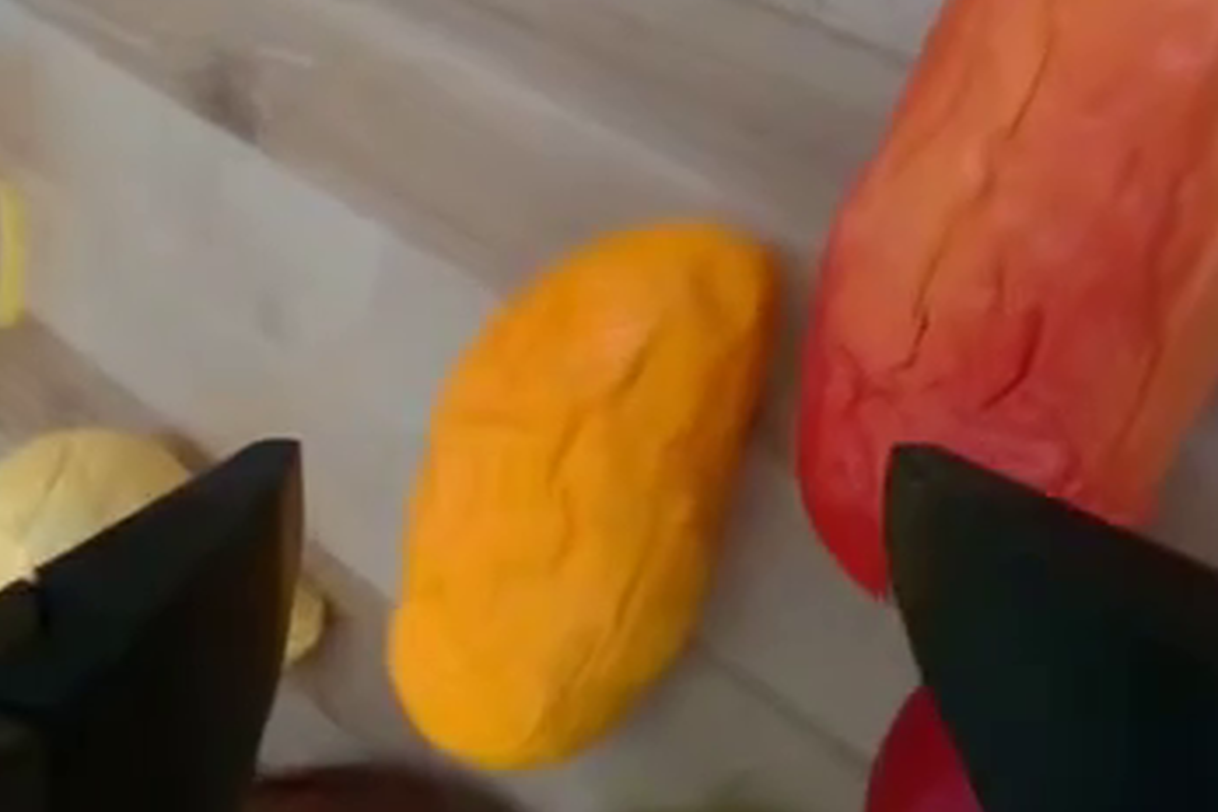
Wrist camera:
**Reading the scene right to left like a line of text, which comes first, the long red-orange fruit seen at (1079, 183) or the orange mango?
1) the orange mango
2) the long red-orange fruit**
2

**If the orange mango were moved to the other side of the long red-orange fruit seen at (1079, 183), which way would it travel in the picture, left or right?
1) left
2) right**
2

